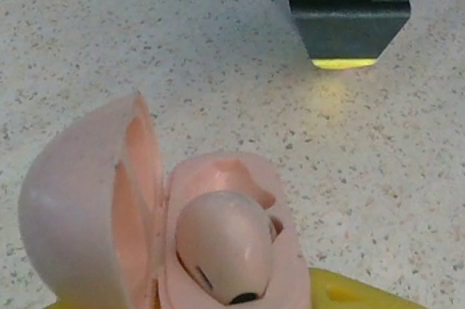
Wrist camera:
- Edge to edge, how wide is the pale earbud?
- 1.3 centimetres
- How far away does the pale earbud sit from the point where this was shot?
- 6.5 centimetres
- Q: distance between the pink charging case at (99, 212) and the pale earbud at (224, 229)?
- 1.6 centimetres
